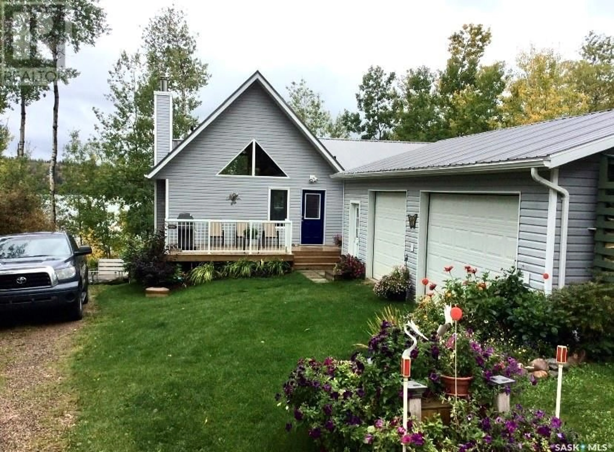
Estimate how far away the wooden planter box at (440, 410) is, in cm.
310.5
